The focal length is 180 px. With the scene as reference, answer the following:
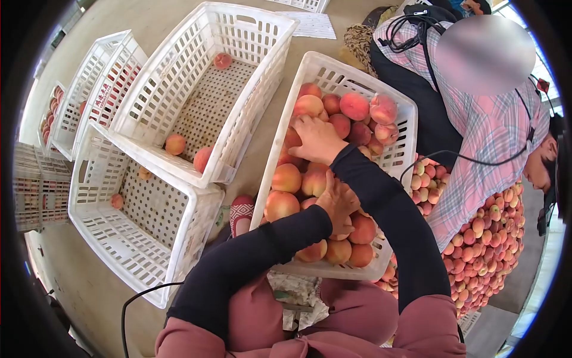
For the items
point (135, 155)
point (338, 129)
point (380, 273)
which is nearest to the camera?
point (135, 155)

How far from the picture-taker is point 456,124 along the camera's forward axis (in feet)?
1.010

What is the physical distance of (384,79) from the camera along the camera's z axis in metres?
0.449

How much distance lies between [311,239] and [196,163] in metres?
0.324

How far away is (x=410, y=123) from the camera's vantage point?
41.7 cm

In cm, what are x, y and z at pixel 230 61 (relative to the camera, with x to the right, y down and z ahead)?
(-24.8, -46.8, 60.2)

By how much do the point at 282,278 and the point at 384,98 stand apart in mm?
687

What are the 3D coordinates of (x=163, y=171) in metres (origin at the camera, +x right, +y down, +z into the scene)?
(-0.261, -0.013, 0.308)

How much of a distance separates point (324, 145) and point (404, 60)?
1.245 feet

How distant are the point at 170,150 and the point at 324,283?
0.708 m

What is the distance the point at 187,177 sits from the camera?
319 mm

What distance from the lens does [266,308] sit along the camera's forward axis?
8.64 inches

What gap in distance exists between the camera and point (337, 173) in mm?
298

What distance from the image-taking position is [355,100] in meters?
0.430

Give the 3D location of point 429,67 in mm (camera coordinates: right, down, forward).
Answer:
(356, -283, 303)

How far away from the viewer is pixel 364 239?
40.7 cm

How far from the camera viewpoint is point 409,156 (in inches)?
16.14

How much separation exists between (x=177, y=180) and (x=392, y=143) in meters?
0.565

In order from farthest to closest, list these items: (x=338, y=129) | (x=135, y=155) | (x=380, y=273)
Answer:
(x=338, y=129)
(x=380, y=273)
(x=135, y=155)

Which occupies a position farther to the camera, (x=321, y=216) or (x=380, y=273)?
(x=380, y=273)

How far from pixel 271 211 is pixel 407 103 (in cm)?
47.8
